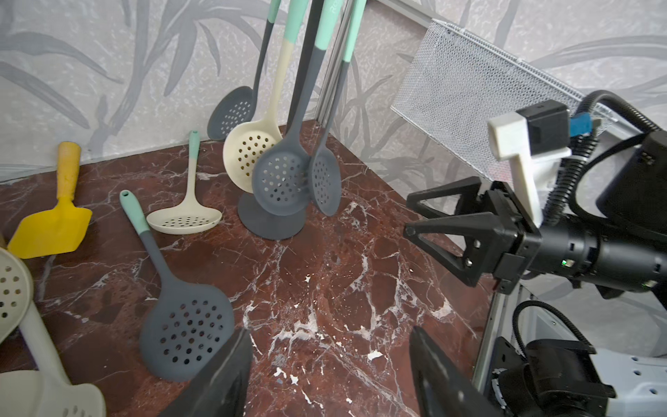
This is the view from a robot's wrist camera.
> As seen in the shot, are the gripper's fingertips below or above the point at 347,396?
In the shot, the gripper's fingertips are above the point at 347,396.
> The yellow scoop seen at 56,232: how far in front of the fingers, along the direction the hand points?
Around 0.207 m forward.
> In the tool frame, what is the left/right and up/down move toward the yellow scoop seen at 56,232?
Shift 0.375 m left and 0.084 m down.
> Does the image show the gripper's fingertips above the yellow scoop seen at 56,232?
No.
